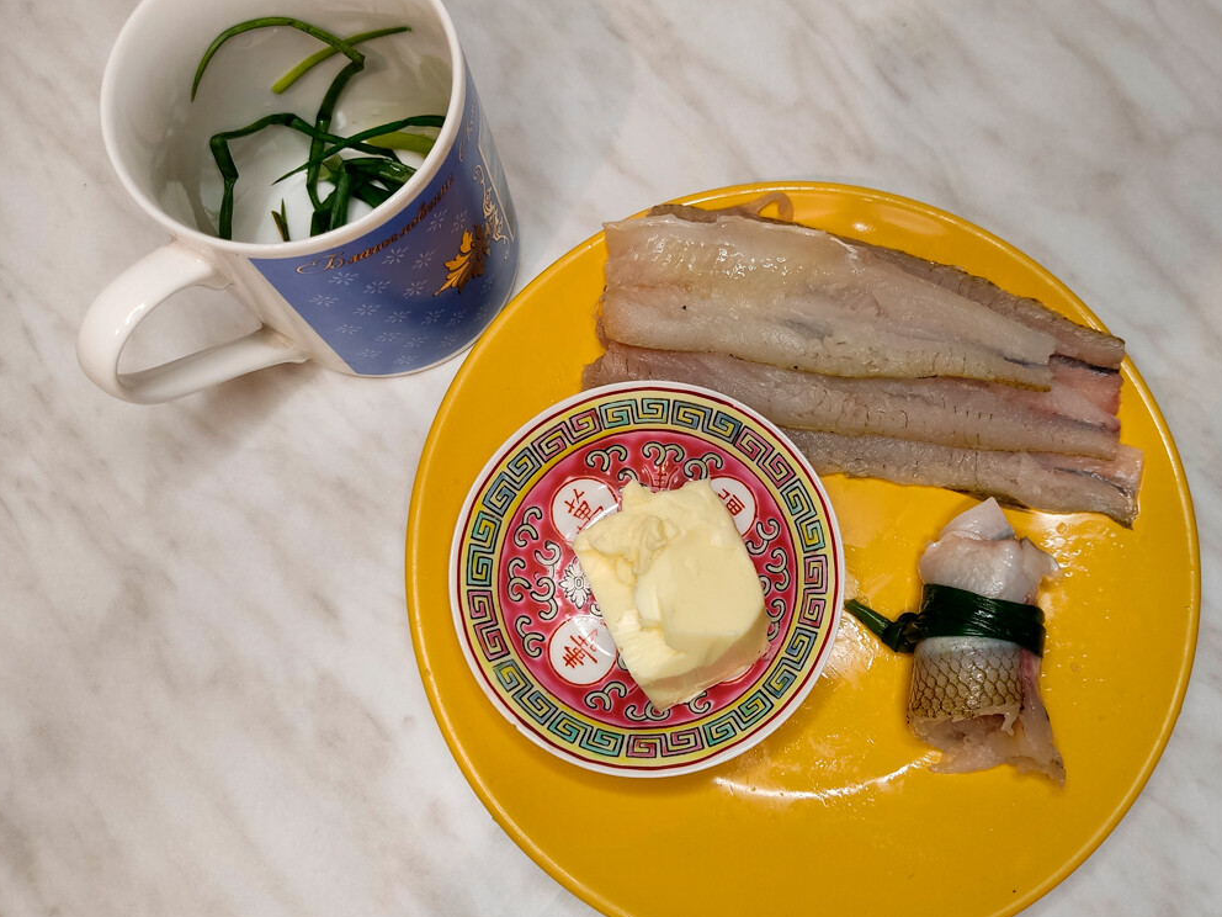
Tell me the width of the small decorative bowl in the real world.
The width of the small decorative bowl is 4.1 in.
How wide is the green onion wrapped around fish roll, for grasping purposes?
A grasp on the green onion wrapped around fish roll requires a jaw opening of about 1.6 in.
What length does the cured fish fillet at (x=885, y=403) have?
Based on the photo, the length of the cured fish fillet at (x=885, y=403) is estimated at 5.8 in.
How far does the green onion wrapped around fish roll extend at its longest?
The estimated length of the green onion wrapped around fish roll is 2.7 in.
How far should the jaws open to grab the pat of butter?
The pat of butter is roughly 1.5 in across.
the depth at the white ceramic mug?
The image puts the white ceramic mug at a depth of 12.6 in.
